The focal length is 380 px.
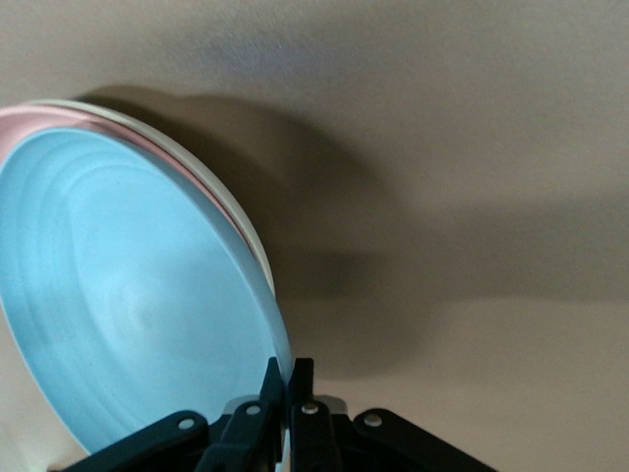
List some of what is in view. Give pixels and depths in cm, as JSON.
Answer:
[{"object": "blue plate", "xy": [119, 306], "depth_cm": 20.8}]

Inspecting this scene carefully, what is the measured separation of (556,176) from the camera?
14.6cm

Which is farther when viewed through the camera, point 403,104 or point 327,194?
point 327,194

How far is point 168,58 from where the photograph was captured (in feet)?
0.560

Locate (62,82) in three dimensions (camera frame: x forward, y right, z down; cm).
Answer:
(19.4, -13.1, -8.0)

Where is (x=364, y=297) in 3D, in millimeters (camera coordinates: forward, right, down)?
(207, 26, 33)

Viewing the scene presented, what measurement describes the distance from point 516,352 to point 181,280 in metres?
0.175

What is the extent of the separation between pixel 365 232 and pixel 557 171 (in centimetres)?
8.4

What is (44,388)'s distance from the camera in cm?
22.0

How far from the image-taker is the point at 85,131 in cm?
14.7

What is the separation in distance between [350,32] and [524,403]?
205 millimetres

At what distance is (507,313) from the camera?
0.186m

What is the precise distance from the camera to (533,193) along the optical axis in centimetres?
15.2

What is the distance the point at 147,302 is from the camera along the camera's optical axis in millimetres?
199

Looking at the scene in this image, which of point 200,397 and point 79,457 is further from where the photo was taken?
point 79,457

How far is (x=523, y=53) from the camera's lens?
0.128 m

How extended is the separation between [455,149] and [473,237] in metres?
0.042

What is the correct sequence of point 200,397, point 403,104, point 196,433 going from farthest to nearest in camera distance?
1. point 200,397
2. point 403,104
3. point 196,433
